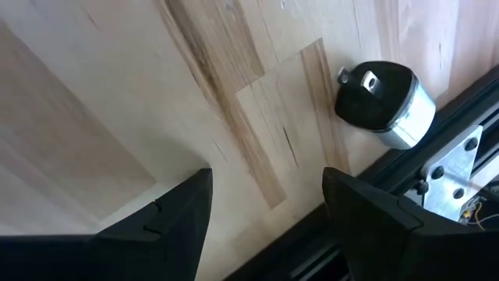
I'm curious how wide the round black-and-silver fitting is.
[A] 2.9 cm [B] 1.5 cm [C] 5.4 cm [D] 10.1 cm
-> A
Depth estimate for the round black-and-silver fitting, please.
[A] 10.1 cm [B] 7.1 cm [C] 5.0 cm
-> A
